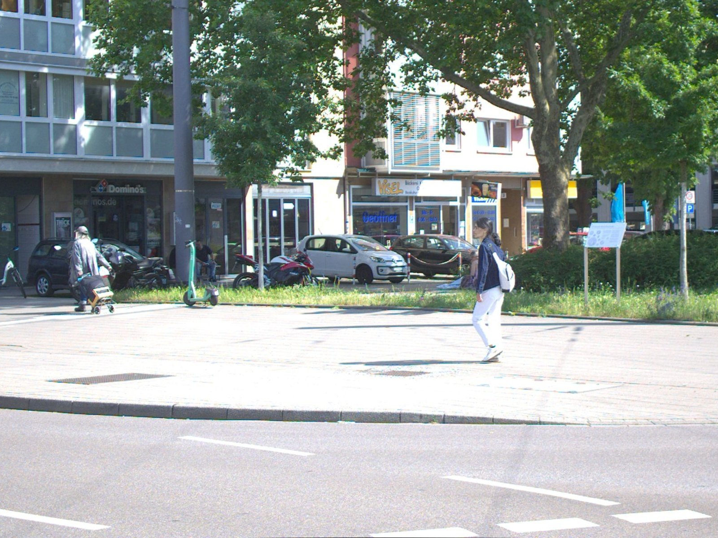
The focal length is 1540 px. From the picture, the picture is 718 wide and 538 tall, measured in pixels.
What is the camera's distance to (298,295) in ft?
93.4

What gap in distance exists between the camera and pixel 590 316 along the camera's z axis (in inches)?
892

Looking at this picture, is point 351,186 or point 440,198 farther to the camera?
point 440,198

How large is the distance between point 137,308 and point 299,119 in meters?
5.63

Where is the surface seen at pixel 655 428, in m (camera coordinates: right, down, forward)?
(2.37, 1.27, 12.25)

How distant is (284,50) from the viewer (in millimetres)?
33466

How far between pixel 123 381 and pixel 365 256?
30.0 metres

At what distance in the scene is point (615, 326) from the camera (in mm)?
21432

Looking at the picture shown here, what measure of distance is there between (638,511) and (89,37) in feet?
117

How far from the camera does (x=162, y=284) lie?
102ft

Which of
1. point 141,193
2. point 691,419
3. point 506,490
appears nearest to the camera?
point 506,490

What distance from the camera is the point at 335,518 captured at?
26.6 ft

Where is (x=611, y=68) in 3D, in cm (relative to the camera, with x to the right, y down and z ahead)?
(700, -552, 4258)

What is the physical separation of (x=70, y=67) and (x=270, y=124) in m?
13.4

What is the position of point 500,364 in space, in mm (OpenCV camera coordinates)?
(1588, 1070, 17255)

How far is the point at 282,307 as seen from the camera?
1021 inches

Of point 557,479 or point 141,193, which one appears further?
point 141,193

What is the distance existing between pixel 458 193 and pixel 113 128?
681 inches

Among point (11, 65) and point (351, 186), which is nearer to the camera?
point (11, 65)

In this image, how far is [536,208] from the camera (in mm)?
61041

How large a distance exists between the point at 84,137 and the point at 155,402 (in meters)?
29.4

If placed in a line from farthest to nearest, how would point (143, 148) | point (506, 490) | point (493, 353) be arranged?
point (143, 148)
point (493, 353)
point (506, 490)

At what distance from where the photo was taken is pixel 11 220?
138 feet
